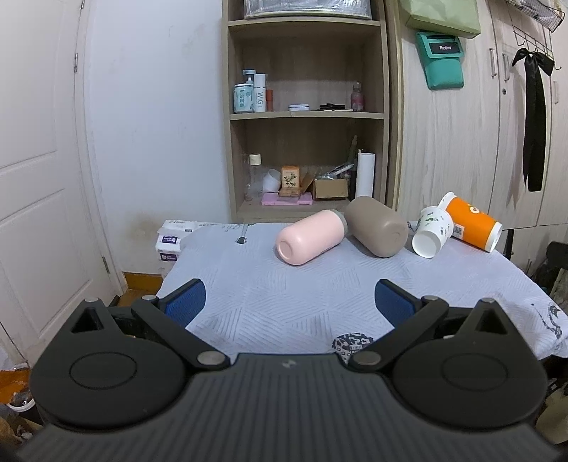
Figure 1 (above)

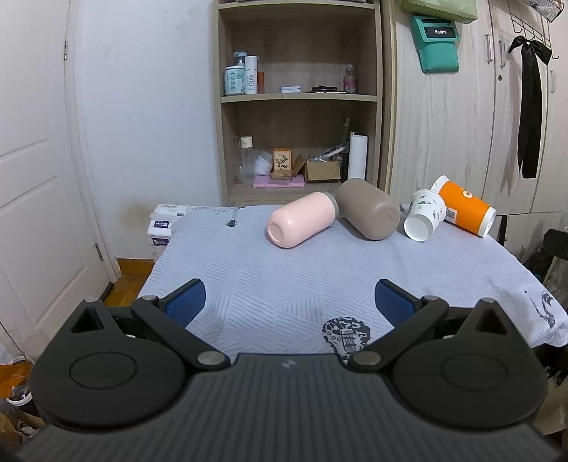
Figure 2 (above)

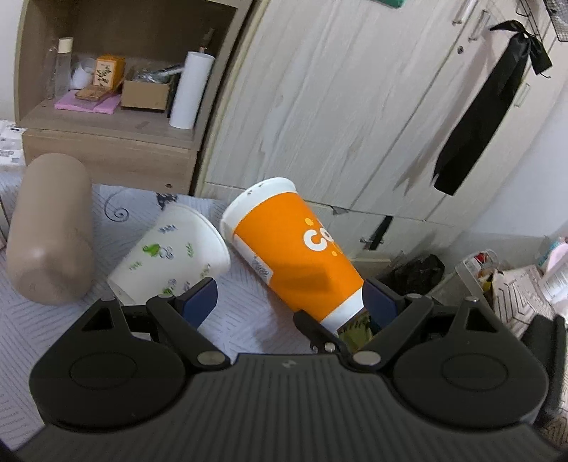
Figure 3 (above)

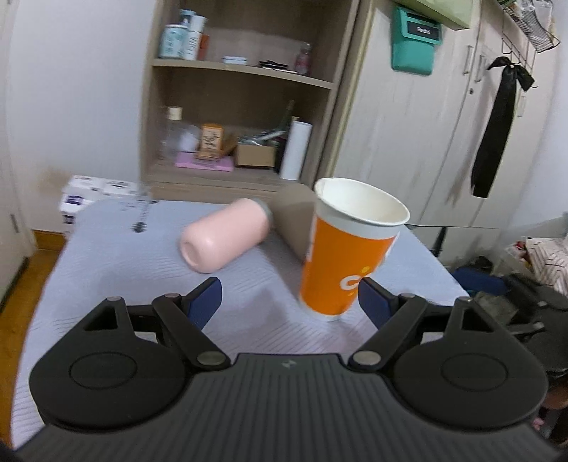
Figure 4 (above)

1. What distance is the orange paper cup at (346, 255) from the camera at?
approximately 216 mm
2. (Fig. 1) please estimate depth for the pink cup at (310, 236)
approximately 383 mm
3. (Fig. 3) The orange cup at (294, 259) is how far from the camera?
approximately 210 mm
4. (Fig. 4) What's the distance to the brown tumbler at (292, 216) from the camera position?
approximately 338 mm
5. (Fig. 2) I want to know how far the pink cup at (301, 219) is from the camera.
approximately 381 mm
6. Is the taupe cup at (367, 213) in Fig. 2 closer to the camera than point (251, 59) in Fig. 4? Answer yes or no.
yes
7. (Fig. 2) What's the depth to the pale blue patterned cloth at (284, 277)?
approximately 329 mm
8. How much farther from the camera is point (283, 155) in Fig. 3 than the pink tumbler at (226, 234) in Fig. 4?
245 mm
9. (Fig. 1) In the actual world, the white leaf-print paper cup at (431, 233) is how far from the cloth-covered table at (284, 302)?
approximately 255 mm
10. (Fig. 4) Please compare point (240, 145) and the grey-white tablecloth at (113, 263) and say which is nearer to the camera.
the grey-white tablecloth at (113, 263)
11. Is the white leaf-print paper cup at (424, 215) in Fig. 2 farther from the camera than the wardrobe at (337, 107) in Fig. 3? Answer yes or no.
no
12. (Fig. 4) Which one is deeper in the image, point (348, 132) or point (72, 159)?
point (72, 159)
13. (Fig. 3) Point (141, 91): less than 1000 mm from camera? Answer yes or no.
yes
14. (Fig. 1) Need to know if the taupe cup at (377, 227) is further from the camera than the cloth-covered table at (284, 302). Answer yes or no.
yes
